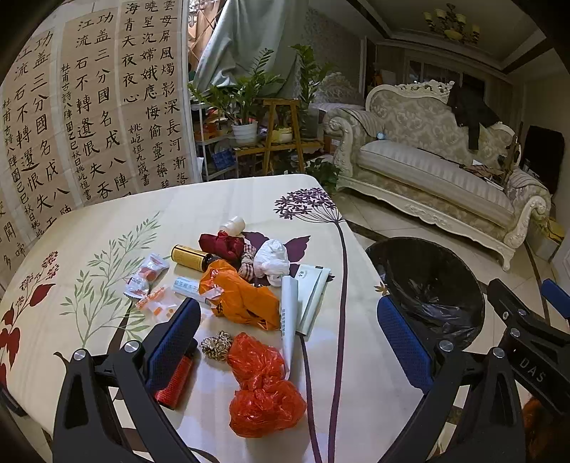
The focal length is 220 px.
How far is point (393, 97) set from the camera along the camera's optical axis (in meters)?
1.571

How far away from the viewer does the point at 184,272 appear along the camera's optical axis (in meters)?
0.247

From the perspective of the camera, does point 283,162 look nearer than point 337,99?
Yes

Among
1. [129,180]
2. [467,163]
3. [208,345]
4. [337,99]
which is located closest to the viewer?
[208,345]

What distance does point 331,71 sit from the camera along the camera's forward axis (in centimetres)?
280.3

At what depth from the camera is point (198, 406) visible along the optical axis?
0.128 metres

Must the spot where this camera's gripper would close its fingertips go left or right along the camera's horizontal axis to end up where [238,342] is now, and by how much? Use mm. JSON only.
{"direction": "left", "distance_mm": 37}

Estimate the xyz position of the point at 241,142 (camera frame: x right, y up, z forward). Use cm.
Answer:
(-26.3, 55.3, 114.0)

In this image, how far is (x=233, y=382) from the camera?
0.150m

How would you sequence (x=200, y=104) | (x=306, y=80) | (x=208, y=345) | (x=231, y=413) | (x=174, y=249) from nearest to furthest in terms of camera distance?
(x=231, y=413)
(x=208, y=345)
(x=174, y=249)
(x=200, y=104)
(x=306, y=80)

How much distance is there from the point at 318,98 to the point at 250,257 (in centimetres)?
304.2

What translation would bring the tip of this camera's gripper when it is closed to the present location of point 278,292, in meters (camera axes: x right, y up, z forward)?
(-0.009, -0.021, 0.097)

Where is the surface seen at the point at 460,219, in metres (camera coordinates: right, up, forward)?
(1.187, 0.139, 1.156)

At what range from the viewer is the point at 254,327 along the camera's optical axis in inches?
7.61

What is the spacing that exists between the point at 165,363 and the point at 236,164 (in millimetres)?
1558

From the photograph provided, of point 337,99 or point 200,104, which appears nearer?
point 200,104

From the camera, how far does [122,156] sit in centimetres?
69.3

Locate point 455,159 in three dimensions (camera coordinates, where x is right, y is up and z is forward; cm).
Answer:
(146.0, 70.1, 139.4)

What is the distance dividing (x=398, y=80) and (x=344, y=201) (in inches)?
173.92

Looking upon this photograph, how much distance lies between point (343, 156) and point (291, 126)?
0.525 meters

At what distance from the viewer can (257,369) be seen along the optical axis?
0.133 m

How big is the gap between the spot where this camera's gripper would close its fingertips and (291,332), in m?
0.052

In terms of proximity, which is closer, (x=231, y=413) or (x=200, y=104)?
(x=231, y=413)

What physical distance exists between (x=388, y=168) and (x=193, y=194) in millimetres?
1325

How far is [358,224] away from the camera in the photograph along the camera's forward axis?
1.416m

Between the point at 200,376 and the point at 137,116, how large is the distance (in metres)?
1.005

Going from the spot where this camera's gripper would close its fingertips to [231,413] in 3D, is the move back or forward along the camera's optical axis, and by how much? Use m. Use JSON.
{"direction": "back", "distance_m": 0.030}
